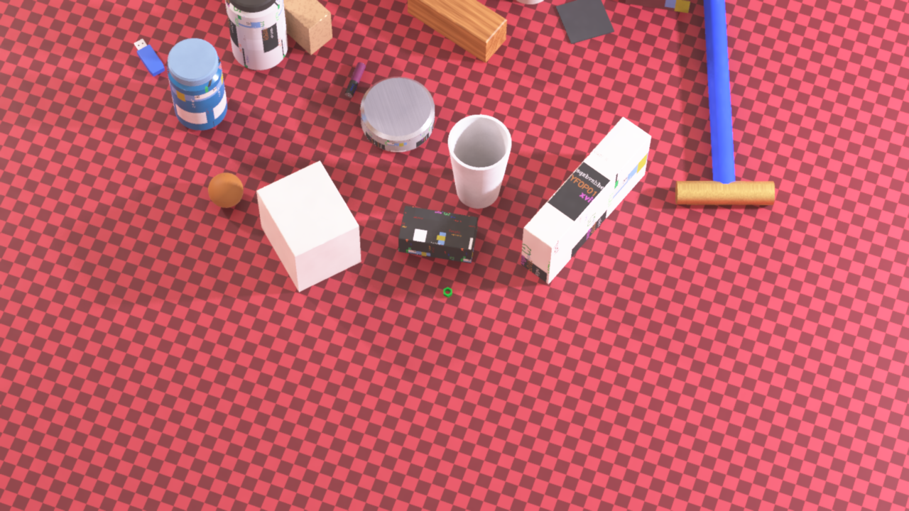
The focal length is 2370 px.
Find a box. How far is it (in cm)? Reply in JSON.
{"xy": [437, 234], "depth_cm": 263.9}
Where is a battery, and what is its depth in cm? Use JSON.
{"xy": [355, 79], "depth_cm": 275.4}
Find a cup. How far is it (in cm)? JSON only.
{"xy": [479, 159], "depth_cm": 268.8}
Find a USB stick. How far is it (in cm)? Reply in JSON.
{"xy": [149, 57], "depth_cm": 276.7}
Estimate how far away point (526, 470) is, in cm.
255.2
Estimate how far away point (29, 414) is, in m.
2.58
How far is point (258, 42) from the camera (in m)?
2.71
